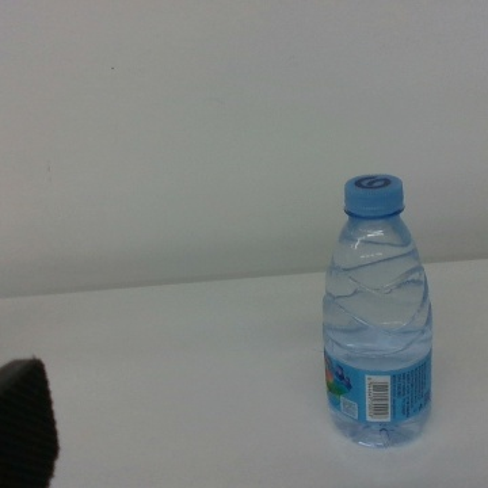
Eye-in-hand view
Does the bottle @ <377, 332> lie closer than 90 millimetres to the tips of the claw?
Options: No | Yes
Answer:
No
Side offset from my fingertips to the blue cap?
Options: left by 46 millimetres | right by 46 millimetres
Answer:
right by 46 millimetres
How deep is the blue cap relative to the fingertips, in the gripper's pointing direction?
Options: 101 millimetres | 203 millimetres | 143 millimetres
Answer:
203 millimetres
